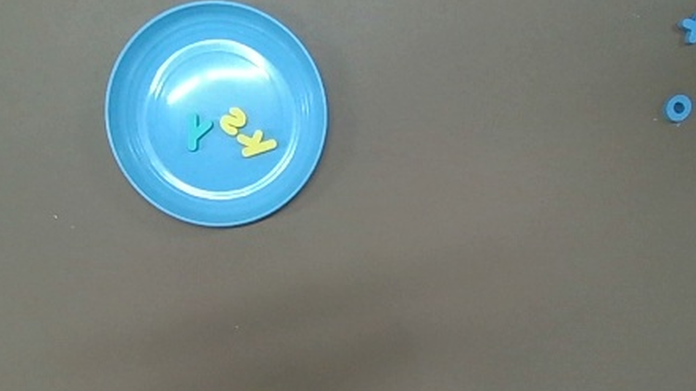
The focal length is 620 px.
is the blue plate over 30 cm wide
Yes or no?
no
